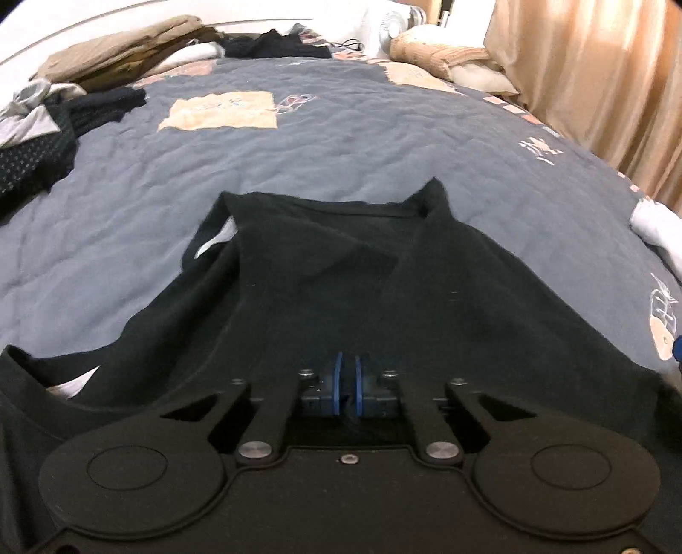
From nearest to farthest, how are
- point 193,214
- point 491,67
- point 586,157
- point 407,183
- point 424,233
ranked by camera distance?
1. point 424,233
2. point 193,214
3. point 407,183
4. point 586,157
5. point 491,67

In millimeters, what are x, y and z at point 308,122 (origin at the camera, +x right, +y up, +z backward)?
(-59, 222, -403)

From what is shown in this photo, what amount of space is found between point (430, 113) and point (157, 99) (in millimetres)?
543

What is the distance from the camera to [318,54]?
88.2cm

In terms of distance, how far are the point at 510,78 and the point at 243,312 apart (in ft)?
4.937

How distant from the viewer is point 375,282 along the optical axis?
6.98 inches

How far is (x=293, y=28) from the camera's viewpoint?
110.7 cm

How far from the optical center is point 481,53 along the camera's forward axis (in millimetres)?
1050

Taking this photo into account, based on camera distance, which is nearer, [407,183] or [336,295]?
[336,295]

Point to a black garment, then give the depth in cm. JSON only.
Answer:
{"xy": [341, 277], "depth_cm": 17.4}

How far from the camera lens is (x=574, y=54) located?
82.4 cm

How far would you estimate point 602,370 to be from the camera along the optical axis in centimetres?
15.1

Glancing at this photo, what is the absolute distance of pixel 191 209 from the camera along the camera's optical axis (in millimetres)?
243

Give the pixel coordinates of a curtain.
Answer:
(597, 85)

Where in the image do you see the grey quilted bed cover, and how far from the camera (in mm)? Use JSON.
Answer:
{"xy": [298, 157], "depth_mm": 323}

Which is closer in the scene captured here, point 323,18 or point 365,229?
point 365,229

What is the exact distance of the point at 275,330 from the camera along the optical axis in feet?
0.515

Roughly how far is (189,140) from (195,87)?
0.336 m

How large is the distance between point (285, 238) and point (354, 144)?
229 millimetres

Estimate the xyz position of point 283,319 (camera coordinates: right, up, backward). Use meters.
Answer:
(-0.035, -0.019, -0.161)
